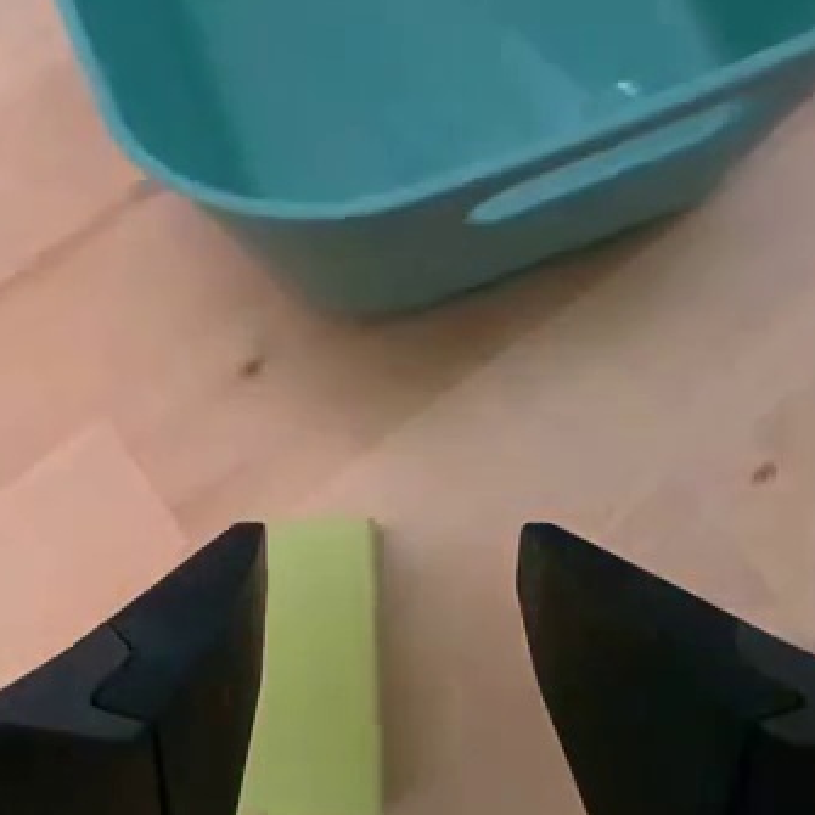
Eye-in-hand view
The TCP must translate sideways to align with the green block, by 1.0 cm to the left.
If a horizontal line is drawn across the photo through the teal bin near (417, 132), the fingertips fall below it.
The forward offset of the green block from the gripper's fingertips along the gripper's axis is 3.4 cm.
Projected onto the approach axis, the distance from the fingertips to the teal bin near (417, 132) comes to 11.1 cm.
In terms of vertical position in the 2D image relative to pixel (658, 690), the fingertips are further up.
